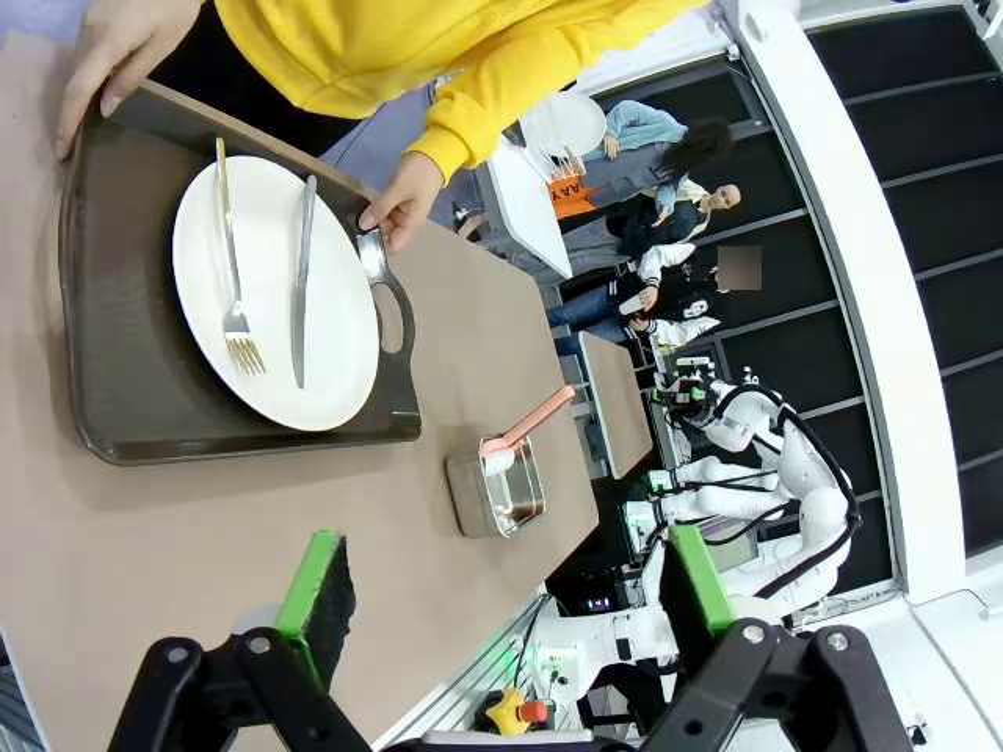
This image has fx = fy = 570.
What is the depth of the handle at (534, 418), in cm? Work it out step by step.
Real size ≈ 10.8 cm
Edges: (505, 444), (571, 388)
Apparent size = √((571 - 505)² + (444 - 388)²) = 87 px
Distance = focal length · real size / apparent size = 570 · 10.8 / 87 = 70.8 cm
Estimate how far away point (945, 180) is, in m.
3.15
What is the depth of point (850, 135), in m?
3.42
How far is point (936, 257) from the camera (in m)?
3.26
